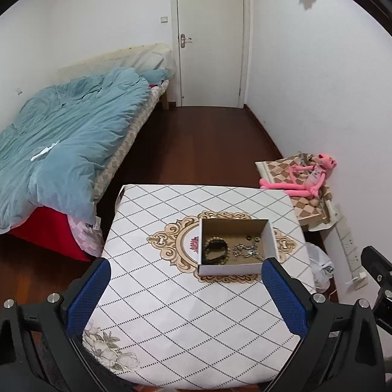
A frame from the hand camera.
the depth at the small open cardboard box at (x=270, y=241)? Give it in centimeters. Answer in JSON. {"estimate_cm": 42}
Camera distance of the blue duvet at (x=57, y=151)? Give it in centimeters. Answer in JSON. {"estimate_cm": 49}
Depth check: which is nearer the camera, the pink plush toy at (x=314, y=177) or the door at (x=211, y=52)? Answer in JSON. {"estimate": "pink plush toy"}
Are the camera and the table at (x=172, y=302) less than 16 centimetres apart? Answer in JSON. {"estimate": false}
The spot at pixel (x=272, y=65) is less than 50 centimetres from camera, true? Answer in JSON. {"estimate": false}
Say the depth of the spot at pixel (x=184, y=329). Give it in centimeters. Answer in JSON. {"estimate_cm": 32}
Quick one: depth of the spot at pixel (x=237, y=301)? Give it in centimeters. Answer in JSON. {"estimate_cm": 36}
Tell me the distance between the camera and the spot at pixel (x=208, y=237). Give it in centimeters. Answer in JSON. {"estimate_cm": 48}
